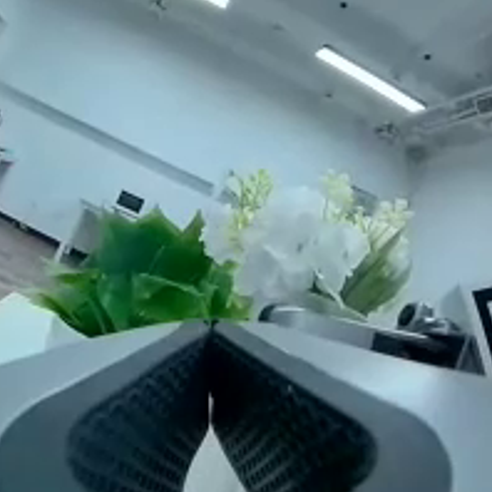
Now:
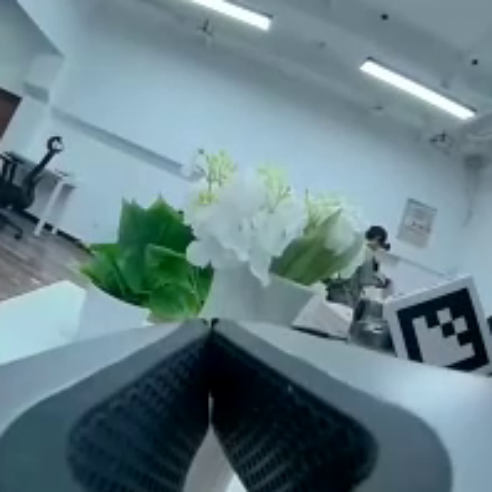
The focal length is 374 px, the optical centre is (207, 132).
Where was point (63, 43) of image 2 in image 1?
[5, 9]
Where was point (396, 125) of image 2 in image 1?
[344, 114]
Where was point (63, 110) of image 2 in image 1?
[2, 81]
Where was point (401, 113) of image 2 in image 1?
[350, 102]
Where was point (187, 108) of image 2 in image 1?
[135, 84]
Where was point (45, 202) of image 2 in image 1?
out of view
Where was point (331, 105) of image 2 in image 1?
[282, 90]
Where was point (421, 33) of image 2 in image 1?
[377, 25]
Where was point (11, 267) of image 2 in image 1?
out of view
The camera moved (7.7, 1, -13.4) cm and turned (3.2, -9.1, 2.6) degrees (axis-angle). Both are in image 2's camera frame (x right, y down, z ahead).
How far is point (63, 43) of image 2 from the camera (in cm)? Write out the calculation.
In image 1: (5, 9)
Lens distortion: too large to triangulate
Depth by eye ~ 449.9 cm
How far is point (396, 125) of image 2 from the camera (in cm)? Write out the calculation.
In image 1: (344, 114)
Lens distortion: too large to triangulate
Depth by eye ~ 427.0 cm
